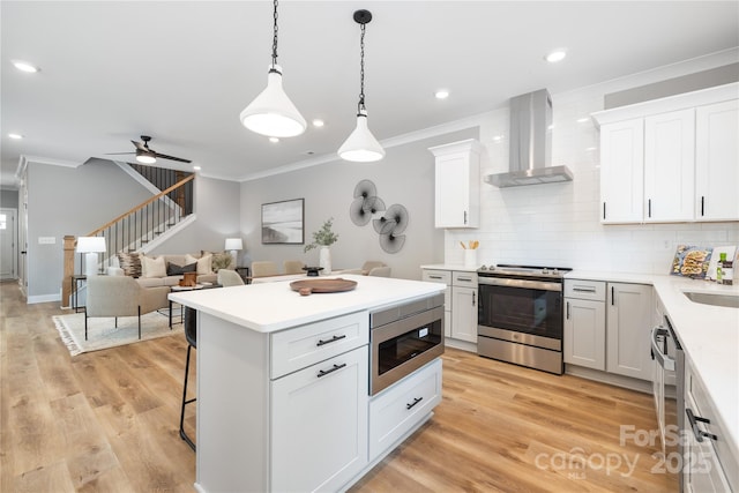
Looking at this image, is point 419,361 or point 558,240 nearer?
point 419,361

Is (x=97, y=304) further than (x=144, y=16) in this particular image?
Yes

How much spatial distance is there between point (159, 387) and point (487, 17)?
3.87 meters

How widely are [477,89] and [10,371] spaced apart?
5.27m

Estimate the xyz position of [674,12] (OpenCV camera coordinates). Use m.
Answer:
(2.08, -1.60, 2.25)

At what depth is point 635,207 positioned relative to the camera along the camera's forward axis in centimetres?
288

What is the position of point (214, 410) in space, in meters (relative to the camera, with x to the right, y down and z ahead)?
(-0.71, 0.75, 1.51)

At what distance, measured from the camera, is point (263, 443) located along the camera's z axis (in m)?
1.26

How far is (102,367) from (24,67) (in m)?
2.84

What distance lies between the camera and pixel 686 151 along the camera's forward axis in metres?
2.64

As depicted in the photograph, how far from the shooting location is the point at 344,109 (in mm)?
3955

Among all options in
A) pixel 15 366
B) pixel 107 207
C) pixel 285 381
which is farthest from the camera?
pixel 107 207

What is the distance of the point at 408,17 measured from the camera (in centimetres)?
232

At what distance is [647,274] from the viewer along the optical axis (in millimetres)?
3021

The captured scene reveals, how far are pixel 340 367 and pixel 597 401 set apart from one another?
2.33 meters

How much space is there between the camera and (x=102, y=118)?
13.8ft

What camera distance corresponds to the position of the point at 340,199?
5887 millimetres

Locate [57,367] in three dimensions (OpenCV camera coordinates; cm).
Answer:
(-303, 117, 320)

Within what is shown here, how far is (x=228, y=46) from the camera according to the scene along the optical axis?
2676 mm

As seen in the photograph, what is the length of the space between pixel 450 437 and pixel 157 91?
4.20m

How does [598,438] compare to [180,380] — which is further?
[180,380]

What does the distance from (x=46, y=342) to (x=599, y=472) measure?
5575mm

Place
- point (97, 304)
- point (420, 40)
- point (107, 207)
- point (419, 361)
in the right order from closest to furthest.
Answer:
point (419, 361) → point (420, 40) → point (97, 304) → point (107, 207)
